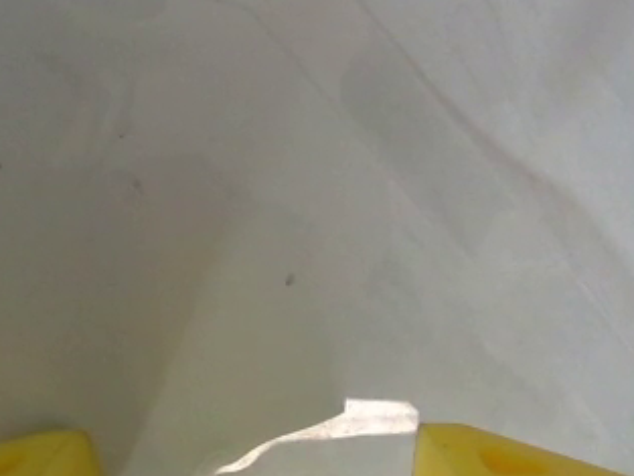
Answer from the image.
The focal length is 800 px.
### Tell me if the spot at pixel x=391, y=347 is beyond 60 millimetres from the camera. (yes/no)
yes

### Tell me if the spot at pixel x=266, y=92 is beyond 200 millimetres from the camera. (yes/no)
no

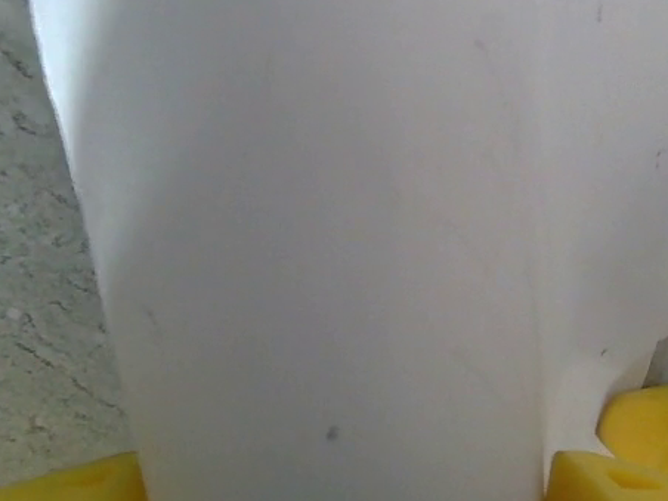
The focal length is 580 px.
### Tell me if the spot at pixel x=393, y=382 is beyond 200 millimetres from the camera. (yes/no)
no

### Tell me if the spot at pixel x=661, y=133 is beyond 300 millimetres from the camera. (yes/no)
no

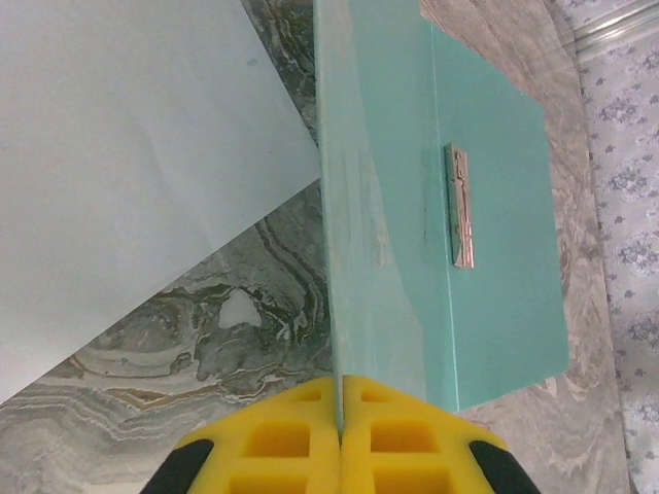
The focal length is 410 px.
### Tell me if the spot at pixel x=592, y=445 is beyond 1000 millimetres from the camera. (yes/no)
no

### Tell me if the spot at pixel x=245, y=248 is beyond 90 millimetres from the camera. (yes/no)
yes

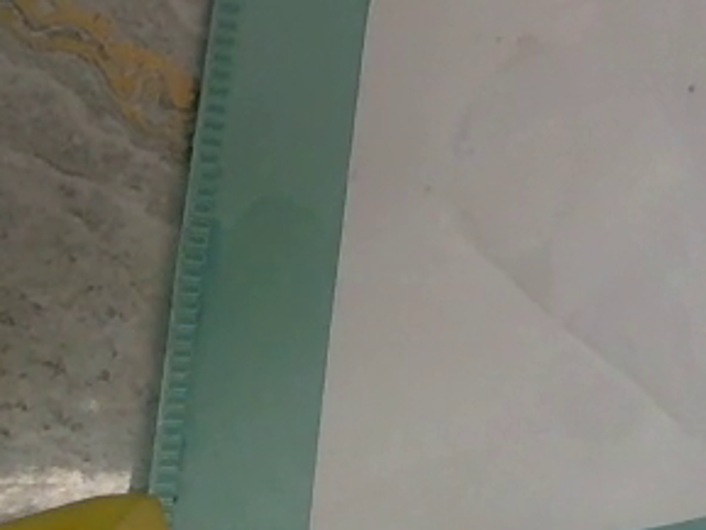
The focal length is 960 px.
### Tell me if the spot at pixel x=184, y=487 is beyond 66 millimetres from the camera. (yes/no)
yes

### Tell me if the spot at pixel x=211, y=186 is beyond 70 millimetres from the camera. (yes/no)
yes

